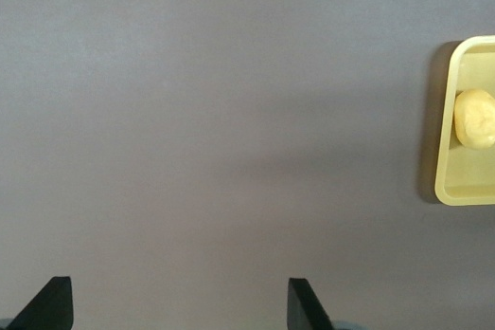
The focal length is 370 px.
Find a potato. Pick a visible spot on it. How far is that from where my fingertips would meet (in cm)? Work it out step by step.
Where the fingertips would meet: pixel (180, 302), depth ≈ 16.4 cm
Potato: pixel (477, 109), depth ≈ 53.9 cm
Forward = object depth - fingertip depth = 53.9 - 16.4 = 37.5 cm
Right of the fingertips ≈ 41.7 cm
Down from the fingertips ≈ -14.2 cm
Straight-line distance = √(forward² + right² + down²) = √(37.5² + 41.7² + (-14.2)²) = 57.9 cm
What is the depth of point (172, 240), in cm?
62.8
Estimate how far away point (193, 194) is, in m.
0.609
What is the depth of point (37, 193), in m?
0.611
